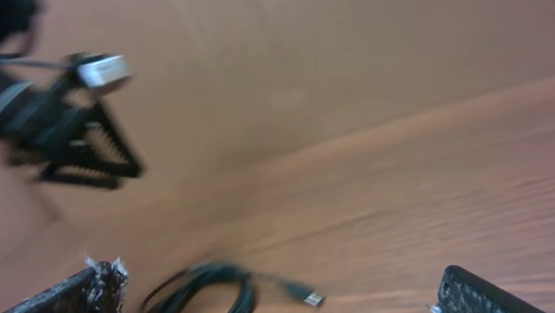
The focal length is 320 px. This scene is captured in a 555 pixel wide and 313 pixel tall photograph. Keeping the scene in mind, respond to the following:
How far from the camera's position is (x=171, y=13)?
0.60m

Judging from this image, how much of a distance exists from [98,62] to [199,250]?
0.30m

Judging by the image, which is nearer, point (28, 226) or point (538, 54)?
point (538, 54)

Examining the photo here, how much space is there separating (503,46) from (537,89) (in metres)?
0.09

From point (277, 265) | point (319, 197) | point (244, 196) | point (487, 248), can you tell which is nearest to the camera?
point (487, 248)

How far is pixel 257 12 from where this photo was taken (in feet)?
1.86

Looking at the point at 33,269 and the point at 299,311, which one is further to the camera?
the point at 33,269

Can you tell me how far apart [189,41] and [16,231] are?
0.79 meters

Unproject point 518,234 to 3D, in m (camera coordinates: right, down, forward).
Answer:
(0.218, 0.071, 0.283)

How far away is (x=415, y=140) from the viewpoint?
50.0cm

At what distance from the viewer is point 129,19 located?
629mm

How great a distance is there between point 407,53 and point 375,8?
0.09 metres

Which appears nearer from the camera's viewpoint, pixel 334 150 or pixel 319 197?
pixel 319 197

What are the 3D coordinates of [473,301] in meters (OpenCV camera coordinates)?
(0.049, 0.036, 0.078)

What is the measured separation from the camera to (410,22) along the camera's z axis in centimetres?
51.7

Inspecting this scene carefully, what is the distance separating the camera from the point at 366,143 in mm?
564

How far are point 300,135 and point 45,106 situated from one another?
0.46m

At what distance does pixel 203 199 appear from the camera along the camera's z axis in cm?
66.0

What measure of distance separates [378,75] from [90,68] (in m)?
0.44

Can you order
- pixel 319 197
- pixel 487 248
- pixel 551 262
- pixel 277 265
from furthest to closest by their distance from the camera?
pixel 319 197 > pixel 277 265 > pixel 487 248 > pixel 551 262

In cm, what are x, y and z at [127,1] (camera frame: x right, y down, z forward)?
(-28.2, -29.1, 61.2)

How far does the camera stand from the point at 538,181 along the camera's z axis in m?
0.33

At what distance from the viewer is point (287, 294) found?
34.0cm
